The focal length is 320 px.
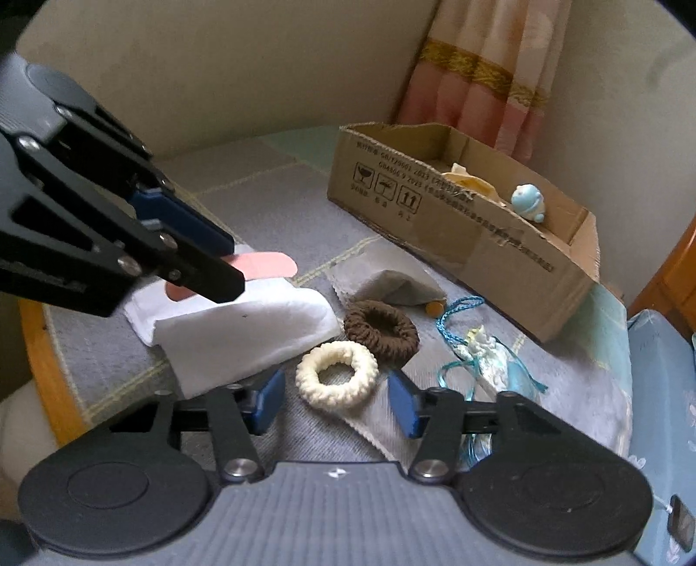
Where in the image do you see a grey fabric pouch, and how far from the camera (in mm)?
(394, 282), 220 mm

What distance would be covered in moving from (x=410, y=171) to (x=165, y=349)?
219mm

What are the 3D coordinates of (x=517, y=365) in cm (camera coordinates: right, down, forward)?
(12.4, 4.5, 19.2)

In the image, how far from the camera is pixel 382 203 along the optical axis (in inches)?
10.99

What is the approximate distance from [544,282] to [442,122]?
1.978 ft

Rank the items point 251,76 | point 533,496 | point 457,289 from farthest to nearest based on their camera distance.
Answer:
point 251,76
point 457,289
point 533,496

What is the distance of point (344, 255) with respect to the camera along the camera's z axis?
0.266 m

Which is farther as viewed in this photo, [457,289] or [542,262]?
[457,289]

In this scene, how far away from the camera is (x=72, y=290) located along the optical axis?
6.5cm

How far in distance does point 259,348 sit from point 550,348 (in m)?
0.239

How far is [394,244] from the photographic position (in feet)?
0.958

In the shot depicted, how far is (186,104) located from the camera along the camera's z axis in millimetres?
313

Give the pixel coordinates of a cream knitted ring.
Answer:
(336, 379)

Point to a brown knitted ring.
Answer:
(382, 329)

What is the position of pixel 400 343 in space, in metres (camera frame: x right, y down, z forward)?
(0.040, 0.027, 0.197)

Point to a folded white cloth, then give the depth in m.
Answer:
[244,331], 0.177 m

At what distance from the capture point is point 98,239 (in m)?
0.071

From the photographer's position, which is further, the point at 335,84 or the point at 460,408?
the point at 335,84

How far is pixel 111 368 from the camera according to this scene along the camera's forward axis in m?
0.156

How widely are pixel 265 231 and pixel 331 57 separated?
0.394 meters

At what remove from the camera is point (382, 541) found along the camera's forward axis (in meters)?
0.037
